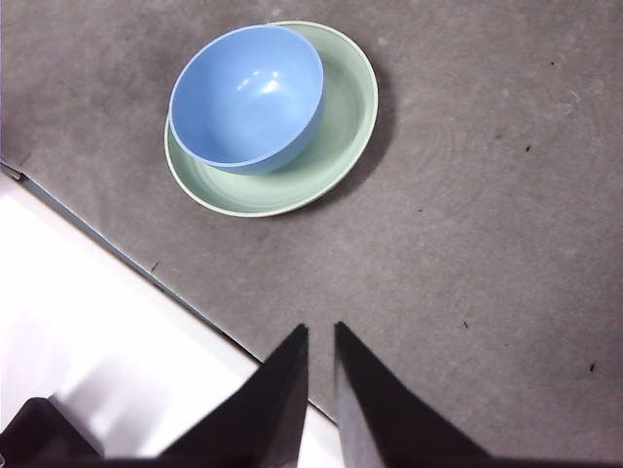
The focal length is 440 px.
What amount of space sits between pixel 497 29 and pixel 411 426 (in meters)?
0.41

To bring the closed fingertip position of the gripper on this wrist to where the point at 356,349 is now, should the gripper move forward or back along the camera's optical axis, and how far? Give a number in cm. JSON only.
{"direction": "back", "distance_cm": 1.9}

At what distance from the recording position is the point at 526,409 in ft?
0.95

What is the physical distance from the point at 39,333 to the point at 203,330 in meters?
0.16

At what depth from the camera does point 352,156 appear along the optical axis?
14.63 inches

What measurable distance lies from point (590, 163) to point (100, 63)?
50.2 centimetres

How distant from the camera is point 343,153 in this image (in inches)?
15.03

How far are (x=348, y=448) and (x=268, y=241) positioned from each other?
0.28 metres

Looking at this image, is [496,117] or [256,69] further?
[256,69]

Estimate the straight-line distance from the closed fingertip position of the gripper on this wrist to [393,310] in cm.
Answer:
21.6

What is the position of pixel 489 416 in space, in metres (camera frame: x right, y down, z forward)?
(0.112, 0.122, 0.292)

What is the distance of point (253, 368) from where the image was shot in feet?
1.12

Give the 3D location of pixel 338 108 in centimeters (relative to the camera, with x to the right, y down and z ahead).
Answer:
(1.7, -11.2, 39.7)

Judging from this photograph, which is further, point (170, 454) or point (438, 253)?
point (438, 253)

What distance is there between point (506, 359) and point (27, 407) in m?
0.38

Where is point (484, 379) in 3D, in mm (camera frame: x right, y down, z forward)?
(112, 100, 301)

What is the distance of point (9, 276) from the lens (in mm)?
429

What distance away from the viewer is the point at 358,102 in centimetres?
39.0

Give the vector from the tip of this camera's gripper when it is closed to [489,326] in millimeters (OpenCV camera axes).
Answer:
(119, 36, 188)

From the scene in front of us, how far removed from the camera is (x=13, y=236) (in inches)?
17.55

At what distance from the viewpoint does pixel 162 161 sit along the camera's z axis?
434mm

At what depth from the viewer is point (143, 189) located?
0.43m

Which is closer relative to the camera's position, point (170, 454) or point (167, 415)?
point (170, 454)

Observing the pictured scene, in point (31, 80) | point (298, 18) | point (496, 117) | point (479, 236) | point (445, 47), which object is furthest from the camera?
point (31, 80)

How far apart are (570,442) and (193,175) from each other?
355 millimetres

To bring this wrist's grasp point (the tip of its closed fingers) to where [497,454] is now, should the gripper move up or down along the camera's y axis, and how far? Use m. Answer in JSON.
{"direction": "down", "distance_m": 0.113}

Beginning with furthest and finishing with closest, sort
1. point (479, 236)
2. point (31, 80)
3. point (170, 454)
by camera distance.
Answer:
point (31, 80) > point (479, 236) > point (170, 454)
